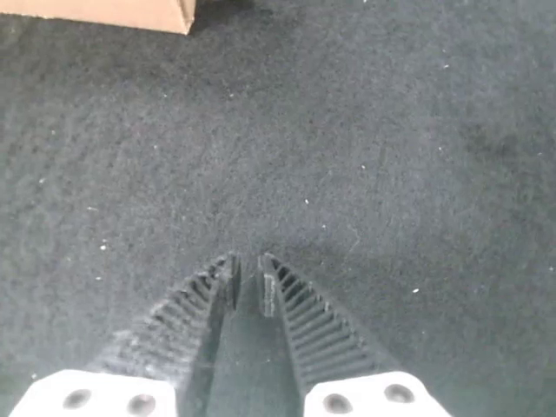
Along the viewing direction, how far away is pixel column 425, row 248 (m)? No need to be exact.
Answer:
0.15 m.
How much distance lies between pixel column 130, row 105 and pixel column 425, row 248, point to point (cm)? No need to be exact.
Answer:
12 cm.
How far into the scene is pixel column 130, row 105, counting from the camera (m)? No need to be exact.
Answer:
0.15 m.
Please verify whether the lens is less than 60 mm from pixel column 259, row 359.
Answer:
No.
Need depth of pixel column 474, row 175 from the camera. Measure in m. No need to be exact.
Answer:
0.15 m.
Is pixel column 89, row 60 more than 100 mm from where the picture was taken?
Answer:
Yes.
